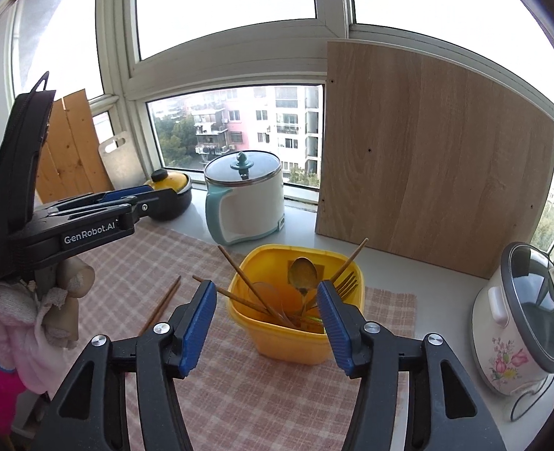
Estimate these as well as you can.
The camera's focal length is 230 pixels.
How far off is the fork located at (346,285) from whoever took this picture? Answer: Roughly 10.3in from the viewpoint.
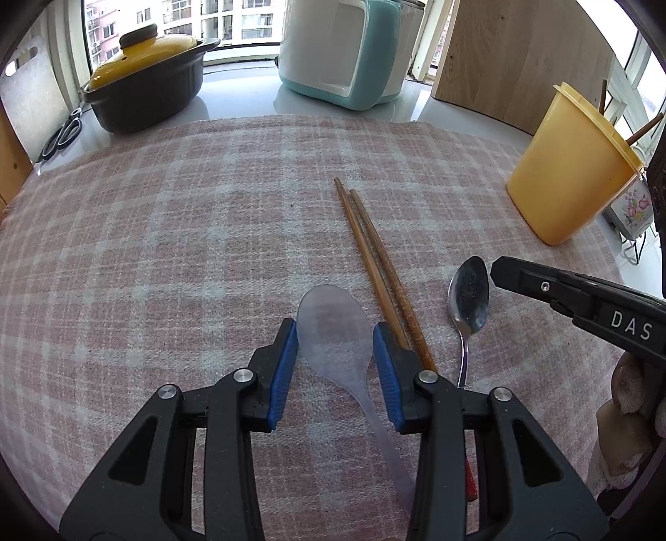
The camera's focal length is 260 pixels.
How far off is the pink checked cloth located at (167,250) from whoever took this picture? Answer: Roughly 5.3in from the viewpoint.
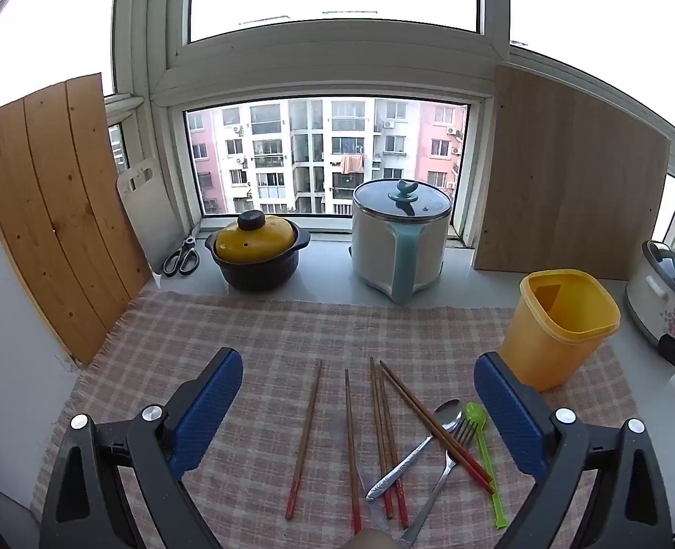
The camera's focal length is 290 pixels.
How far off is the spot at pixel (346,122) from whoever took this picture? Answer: Roughly 21.8in from the viewpoint.
